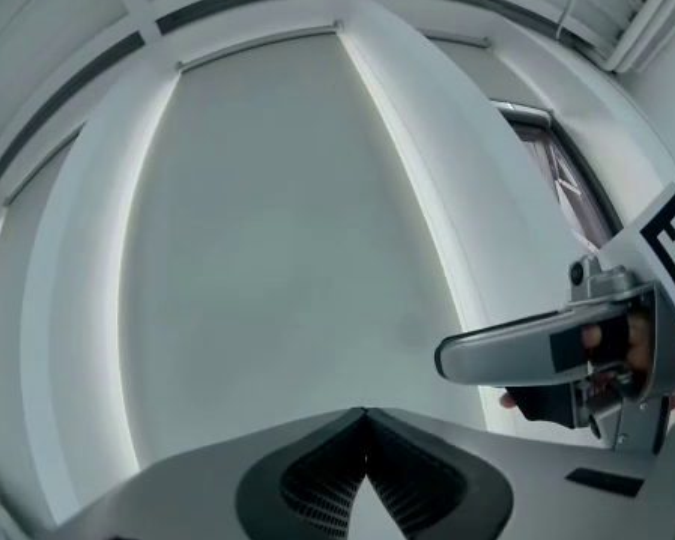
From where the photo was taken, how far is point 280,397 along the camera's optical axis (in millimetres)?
349

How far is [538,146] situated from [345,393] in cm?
121.5

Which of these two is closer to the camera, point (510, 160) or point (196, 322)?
point (510, 160)

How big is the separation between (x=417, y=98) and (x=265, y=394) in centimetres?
64.4

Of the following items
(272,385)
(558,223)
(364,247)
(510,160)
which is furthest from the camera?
(364,247)

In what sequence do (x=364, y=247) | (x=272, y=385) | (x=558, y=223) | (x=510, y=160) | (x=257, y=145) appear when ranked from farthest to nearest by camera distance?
(x=257, y=145), (x=364, y=247), (x=272, y=385), (x=510, y=160), (x=558, y=223)

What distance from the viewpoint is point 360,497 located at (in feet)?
0.886

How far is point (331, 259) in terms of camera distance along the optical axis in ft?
1.404

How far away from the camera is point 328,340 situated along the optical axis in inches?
14.81

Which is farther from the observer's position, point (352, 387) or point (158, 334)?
point (158, 334)

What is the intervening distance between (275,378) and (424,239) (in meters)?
0.377

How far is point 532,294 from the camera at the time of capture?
0.228 m

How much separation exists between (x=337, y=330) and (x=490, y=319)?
251 millimetres

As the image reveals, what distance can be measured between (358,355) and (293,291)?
165 millimetres

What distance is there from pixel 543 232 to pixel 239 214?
21.49 inches

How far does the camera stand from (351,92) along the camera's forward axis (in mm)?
612

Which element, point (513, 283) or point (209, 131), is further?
point (209, 131)

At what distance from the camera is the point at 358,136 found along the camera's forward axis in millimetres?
537

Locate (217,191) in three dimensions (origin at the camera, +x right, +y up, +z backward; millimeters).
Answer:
(-288, 192, -514)

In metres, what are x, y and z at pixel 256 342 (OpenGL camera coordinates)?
(-0.148, -0.127, -0.387)

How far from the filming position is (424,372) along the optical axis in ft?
1.120

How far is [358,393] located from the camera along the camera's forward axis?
1.117 ft

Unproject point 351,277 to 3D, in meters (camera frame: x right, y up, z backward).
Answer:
(0.024, -0.013, -0.412)
